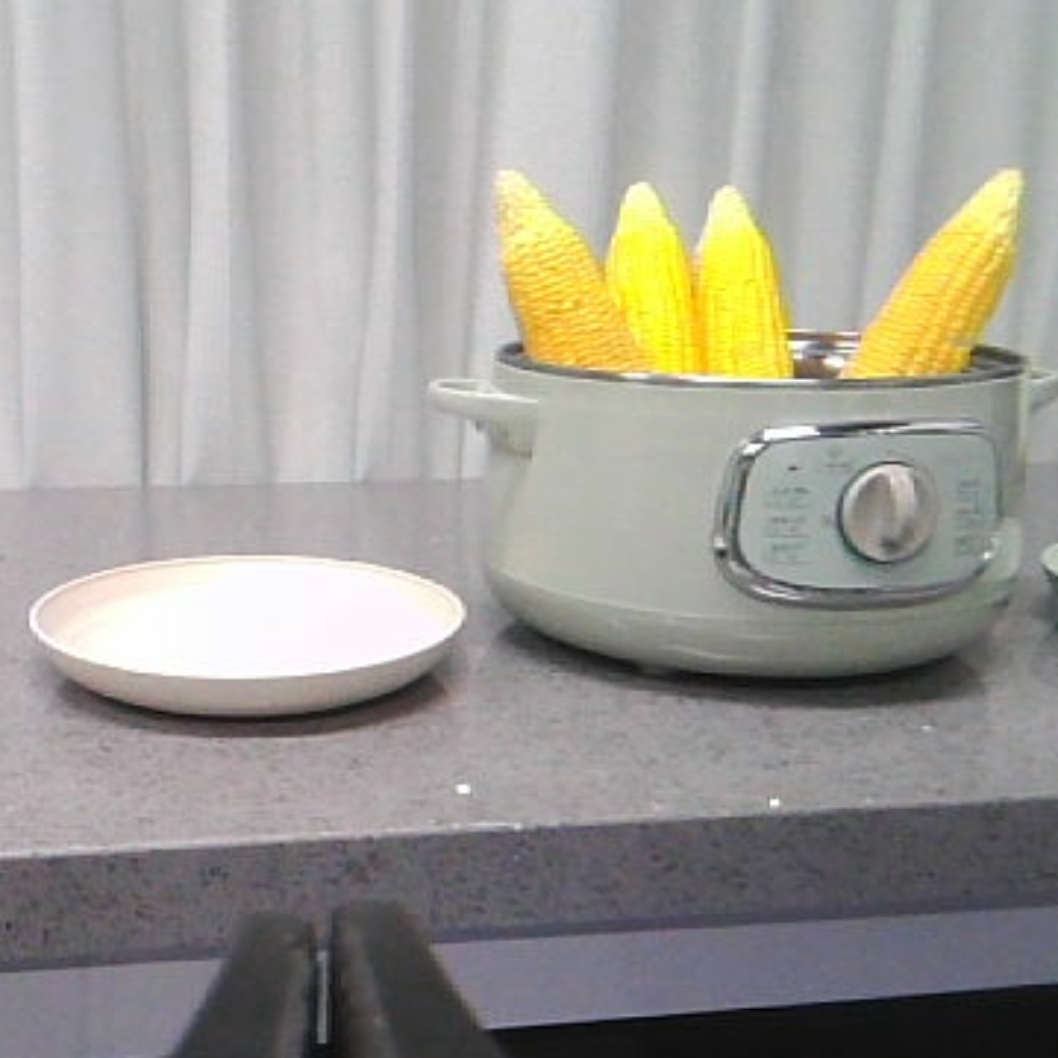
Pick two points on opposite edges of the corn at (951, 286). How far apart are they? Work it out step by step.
Actual size ≈ 4.2 cm
Edge pixels: (915, 262), (990, 313)
Apparent size = √((990 − 915)² + (313 − 262)²) = 91 px
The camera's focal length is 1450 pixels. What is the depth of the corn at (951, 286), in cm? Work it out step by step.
Depth = focal length × actual size / apparent size = 1450 × 4.2 / 91 = 66.9 cm
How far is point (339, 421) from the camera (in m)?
1.103
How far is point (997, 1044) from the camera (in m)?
0.571
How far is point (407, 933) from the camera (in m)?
0.111
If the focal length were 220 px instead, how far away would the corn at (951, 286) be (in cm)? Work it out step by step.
Depth = focal length × actual size / apparent size = 220 × 4.2 / 91 = 10.2 cm
